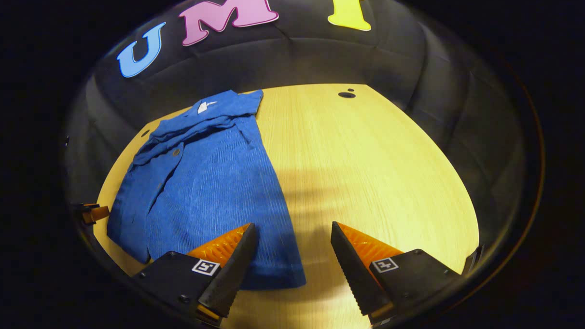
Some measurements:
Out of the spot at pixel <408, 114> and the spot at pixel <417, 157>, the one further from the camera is the spot at pixel <408, 114>.
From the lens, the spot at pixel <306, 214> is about seventeen centimetres away.
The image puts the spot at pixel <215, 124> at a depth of thirty centimetres.
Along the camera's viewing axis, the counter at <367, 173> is twenty-one centimetres out.
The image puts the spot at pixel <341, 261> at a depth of ten centimetres.
